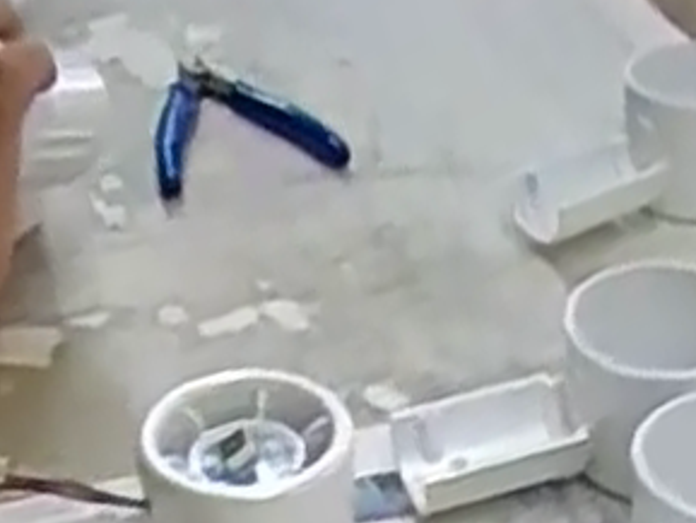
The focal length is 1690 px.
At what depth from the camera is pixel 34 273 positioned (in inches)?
25.16

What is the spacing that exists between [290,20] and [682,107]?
0.815 feet

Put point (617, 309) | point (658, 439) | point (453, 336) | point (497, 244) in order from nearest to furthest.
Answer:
point (658, 439) → point (617, 309) → point (453, 336) → point (497, 244)

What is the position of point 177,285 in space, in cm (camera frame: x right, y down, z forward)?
(-6.2, 0.9, 62.2)

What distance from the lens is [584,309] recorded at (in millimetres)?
535

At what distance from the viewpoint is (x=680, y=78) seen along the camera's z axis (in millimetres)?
665

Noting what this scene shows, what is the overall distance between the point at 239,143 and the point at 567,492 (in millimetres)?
272

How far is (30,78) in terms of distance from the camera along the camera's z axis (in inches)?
21.85

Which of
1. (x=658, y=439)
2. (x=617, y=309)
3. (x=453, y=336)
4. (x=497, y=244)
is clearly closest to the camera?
(x=658, y=439)

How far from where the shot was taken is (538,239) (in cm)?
64.9

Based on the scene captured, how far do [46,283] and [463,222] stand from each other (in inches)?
6.59

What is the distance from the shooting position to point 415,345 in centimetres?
58.5

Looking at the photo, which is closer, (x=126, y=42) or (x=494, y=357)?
(x=494, y=357)

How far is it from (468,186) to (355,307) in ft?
0.366

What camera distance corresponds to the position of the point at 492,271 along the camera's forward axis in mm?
654

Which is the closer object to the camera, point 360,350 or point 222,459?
point 222,459

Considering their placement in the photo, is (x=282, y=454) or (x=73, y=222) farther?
(x=73, y=222)

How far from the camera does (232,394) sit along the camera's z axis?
0.480 metres

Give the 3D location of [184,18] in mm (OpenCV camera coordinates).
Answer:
(-80, -120, 845)

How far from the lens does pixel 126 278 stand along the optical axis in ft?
2.062

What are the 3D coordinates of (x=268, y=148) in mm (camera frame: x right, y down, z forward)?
(-34, -48, 727)

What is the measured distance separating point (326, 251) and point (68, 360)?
11.8cm

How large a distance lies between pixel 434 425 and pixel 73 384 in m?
0.144
